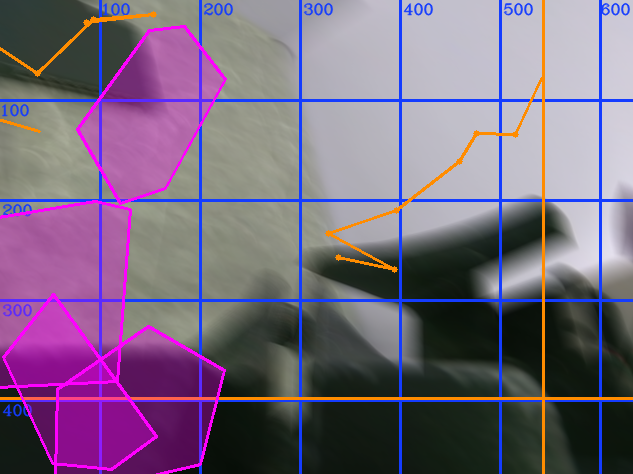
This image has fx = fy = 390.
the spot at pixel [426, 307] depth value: 23 centimeters
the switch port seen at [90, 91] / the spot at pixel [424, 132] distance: 56 centimeters
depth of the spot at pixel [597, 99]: 60 centimeters
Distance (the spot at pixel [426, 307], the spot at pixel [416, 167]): 57 centimeters
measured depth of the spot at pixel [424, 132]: 74 centimeters
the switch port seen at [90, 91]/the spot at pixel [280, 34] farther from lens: The spot at pixel [280, 34]
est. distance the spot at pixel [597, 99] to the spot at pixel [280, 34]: 61 centimeters
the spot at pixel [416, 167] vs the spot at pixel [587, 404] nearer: The spot at pixel [587, 404]
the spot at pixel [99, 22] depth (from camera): 43 centimeters
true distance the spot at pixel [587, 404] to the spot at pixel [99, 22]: 54 centimeters
